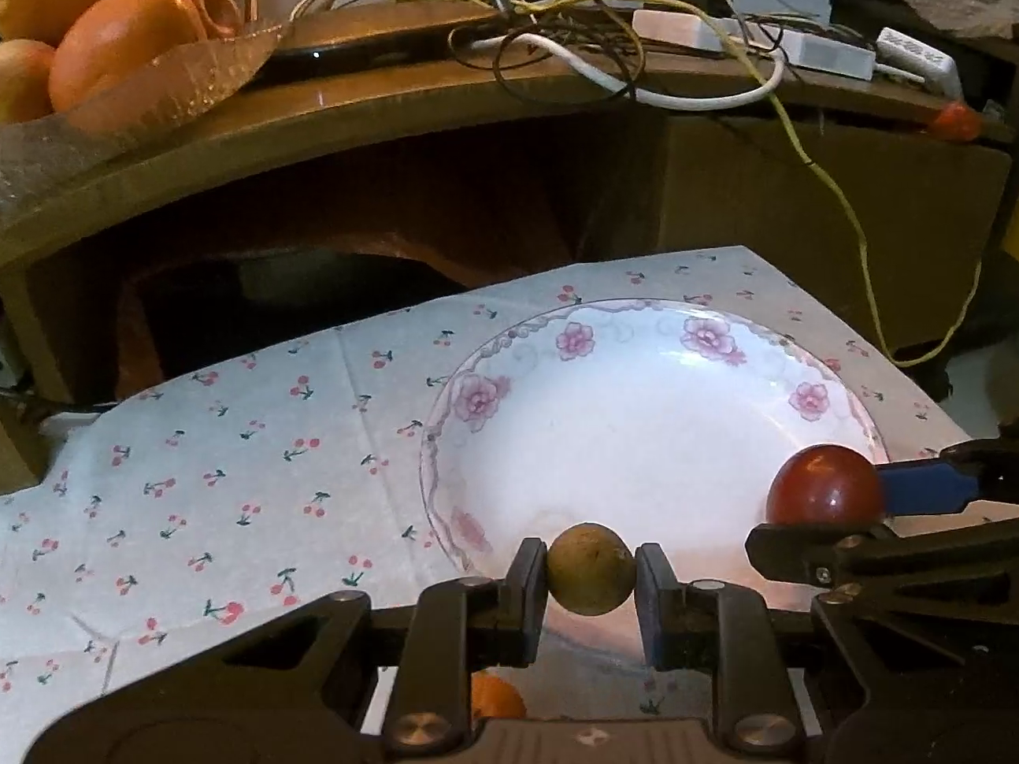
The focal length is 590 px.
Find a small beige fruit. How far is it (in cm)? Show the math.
Position in the image: (588, 559)
Endpoints: (591, 523), (591, 615)
Size in pixels = 615 - 523 = 92 px
Real size: about 2.4 cm
Distance from the camera = focal length * real size / size in pixels = 590 * 2.4 / 92 = 15.4 cm
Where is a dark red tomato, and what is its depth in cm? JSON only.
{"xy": [829, 484], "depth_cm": 16.8}
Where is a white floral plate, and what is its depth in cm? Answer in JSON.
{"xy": [654, 420], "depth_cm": 26.0}
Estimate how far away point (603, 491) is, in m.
0.234
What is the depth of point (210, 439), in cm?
24.8
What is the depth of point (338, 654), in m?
0.071
